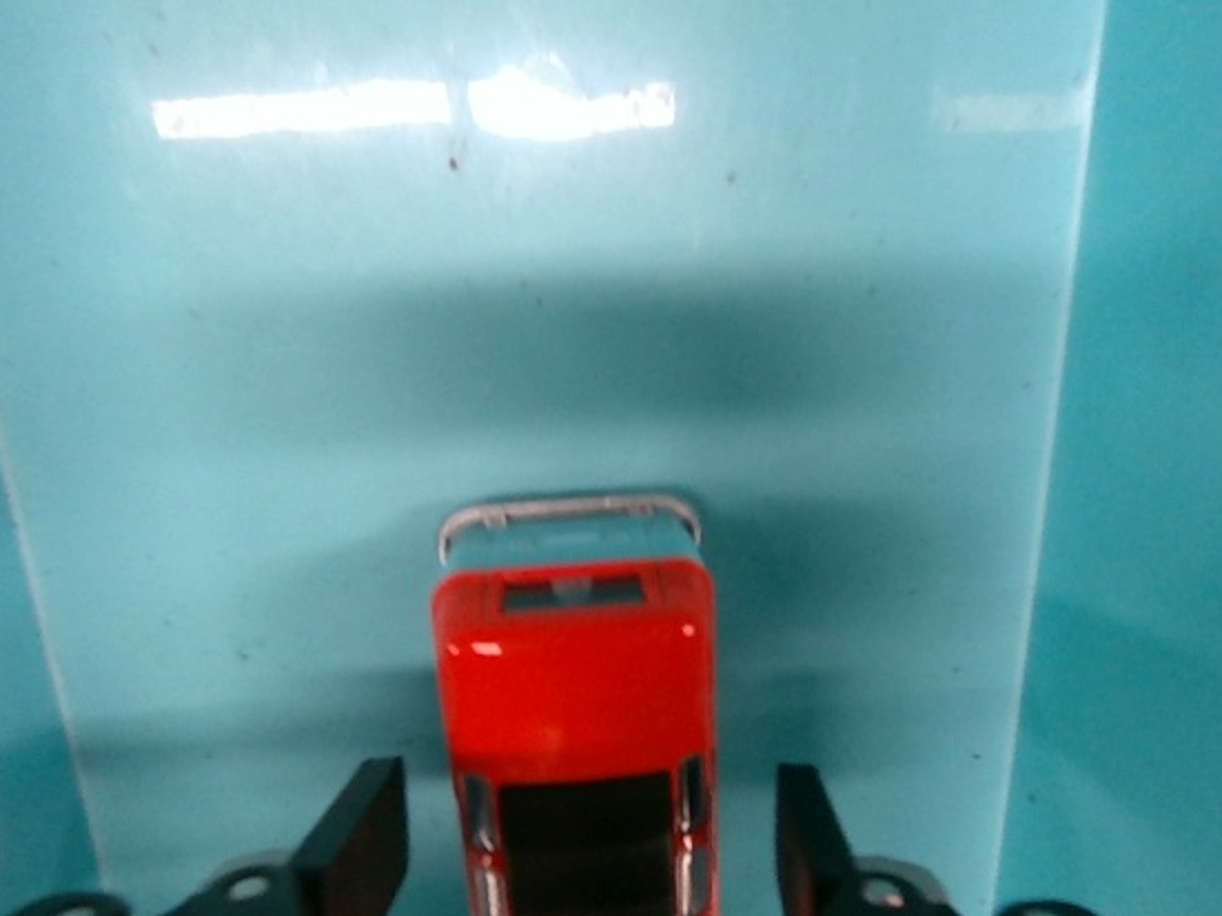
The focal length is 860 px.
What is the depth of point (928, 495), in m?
0.18
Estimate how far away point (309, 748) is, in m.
0.19
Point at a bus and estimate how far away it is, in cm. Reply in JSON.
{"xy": [579, 777], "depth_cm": 14.1}
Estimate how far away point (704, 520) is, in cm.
18.1
